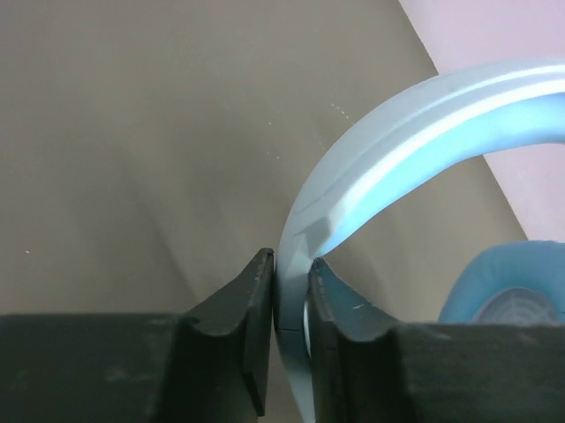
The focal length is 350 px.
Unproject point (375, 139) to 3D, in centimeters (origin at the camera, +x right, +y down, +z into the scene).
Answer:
(2.5, -2.1, 9.8)

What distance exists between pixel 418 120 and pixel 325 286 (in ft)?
0.17

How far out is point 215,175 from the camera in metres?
0.23

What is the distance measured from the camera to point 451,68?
18.58 inches

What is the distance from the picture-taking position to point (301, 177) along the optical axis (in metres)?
0.26

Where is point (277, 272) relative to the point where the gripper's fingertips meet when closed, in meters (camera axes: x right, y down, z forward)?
(-0.004, 0.001, -0.033)

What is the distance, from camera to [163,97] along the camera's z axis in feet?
0.73

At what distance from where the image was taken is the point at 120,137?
7.90 inches

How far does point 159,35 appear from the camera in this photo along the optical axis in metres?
0.23

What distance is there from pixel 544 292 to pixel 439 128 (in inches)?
4.50

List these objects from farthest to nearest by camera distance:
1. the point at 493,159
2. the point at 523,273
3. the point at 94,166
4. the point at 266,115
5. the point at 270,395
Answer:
the point at 493,159
the point at 266,115
the point at 270,395
the point at 94,166
the point at 523,273

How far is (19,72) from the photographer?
0.595 ft

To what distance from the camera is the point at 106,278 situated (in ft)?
0.58

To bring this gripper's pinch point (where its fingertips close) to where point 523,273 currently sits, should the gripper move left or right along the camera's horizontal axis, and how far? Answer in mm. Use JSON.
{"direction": "right", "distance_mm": 114}

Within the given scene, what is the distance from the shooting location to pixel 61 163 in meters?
0.18

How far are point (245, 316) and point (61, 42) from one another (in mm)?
210

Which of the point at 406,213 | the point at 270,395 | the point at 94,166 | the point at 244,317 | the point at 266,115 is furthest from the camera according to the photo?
the point at 406,213

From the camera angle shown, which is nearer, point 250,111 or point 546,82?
point 546,82

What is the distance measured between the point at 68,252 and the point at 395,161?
163 mm

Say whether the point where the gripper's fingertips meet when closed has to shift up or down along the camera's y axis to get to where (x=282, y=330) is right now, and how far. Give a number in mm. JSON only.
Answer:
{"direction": "down", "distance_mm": 20}

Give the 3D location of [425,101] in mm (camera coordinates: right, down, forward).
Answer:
(39, -31, 97)

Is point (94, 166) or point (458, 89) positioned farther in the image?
point (94, 166)

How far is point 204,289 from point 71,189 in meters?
0.09

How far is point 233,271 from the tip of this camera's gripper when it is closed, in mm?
78

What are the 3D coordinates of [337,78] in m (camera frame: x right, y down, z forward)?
(0.047, -0.124, 0.320)

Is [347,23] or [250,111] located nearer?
[250,111]
